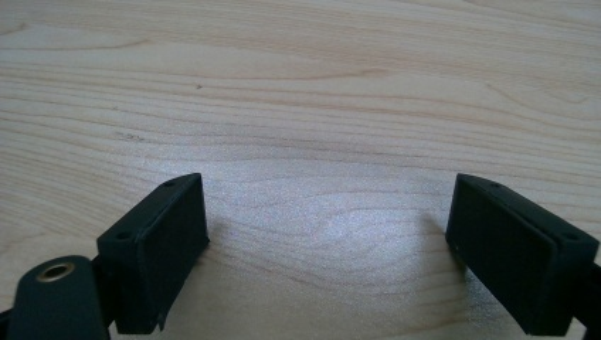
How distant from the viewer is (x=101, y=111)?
13.1 cm

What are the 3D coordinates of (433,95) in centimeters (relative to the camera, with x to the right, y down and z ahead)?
(5.8, -3.3, 13.5)

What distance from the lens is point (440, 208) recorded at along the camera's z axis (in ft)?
0.361

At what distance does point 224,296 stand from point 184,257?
0.026 m

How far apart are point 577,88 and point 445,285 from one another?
114 mm

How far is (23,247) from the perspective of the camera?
0.103m

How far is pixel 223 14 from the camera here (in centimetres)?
16.2

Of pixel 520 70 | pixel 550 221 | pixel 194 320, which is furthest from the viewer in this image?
pixel 520 70

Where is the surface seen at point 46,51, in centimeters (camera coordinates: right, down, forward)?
(-12.4, -5.8, 14.9)

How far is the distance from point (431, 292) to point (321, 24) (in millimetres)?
132

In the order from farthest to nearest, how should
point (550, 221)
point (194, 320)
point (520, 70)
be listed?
point (520, 70) > point (194, 320) > point (550, 221)

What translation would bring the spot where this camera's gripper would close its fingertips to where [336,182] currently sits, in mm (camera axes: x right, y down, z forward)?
(5, -2, 3)

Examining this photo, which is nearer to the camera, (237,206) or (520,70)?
(237,206)

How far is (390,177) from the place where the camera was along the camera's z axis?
0.380 ft

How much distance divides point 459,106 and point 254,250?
0.104 m

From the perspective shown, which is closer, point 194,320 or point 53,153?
point 194,320

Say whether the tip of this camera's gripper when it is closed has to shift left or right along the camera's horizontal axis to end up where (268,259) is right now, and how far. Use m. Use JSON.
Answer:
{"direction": "left", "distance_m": 0.019}

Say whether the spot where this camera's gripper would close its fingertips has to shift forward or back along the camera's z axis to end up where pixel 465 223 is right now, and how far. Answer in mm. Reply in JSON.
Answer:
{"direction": "back", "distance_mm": 31}

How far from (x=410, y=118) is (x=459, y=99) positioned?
0.026 meters

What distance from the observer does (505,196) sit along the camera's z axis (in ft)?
0.239

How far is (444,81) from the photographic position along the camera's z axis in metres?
0.139

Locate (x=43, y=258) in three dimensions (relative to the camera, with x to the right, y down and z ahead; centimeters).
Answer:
(-8.5, 3.0, 10.1)

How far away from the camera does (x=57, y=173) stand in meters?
0.117

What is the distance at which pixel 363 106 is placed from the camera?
0.132 m

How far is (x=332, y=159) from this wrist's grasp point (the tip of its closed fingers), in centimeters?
1.3

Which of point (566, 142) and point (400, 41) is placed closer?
point (566, 142)
